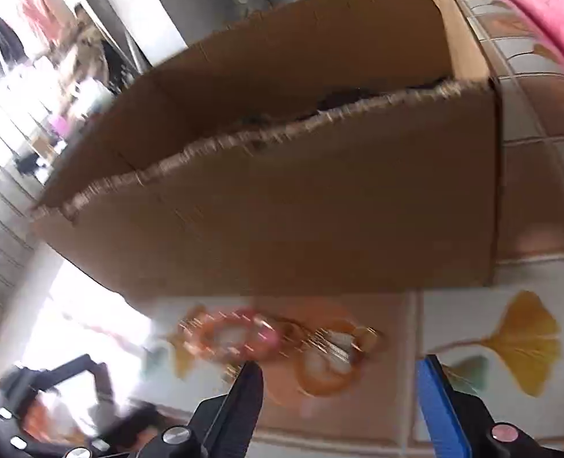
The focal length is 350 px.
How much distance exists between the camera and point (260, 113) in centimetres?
38.1

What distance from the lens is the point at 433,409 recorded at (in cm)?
8.2

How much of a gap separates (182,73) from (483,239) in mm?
348

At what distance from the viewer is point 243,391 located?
0.309 ft

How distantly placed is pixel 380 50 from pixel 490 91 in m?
0.238

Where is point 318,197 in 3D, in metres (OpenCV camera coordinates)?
(0.014, -0.013, 0.141)

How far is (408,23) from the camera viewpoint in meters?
0.255

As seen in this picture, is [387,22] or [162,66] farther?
[162,66]

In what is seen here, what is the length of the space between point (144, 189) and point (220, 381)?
129 mm

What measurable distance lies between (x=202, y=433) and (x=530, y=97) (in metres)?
0.324

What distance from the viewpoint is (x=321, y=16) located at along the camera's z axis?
0.277m

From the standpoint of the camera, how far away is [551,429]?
103mm

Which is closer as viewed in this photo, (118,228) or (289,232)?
(289,232)

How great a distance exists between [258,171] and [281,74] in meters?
0.242

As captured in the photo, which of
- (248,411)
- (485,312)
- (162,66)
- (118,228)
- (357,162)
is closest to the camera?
(248,411)

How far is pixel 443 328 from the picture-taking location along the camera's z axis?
0.540 feet

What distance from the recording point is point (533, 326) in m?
0.138

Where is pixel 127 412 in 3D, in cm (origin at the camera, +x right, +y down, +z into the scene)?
(-9.9, 10.6, 18.0)

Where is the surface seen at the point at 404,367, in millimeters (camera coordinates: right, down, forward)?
(62, 70, 162)

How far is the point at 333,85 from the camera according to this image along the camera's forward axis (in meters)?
0.331

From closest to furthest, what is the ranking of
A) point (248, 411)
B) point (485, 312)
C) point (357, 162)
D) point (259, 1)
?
point (248, 411) → point (357, 162) → point (485, 312) → point (259, 1)

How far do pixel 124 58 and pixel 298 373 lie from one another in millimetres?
2125

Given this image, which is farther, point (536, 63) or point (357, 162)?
point (536, 63)
